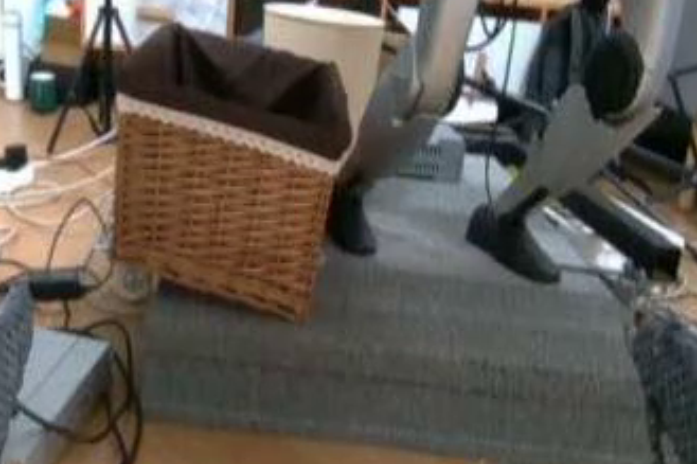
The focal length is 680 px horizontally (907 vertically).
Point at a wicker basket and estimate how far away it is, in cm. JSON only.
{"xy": [229, 170], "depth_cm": 90.3}
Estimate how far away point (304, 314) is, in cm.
96.2
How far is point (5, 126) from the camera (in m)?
2.073
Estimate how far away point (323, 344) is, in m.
0.920
